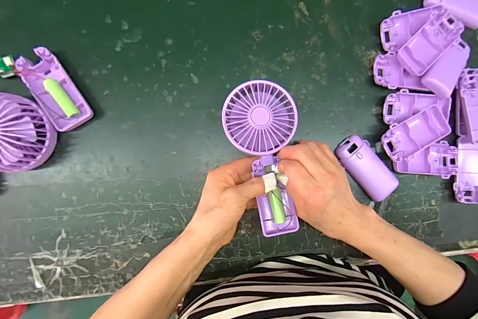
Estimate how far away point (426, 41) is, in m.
0.330
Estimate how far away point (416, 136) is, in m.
0.322
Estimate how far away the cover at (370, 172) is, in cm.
33.9
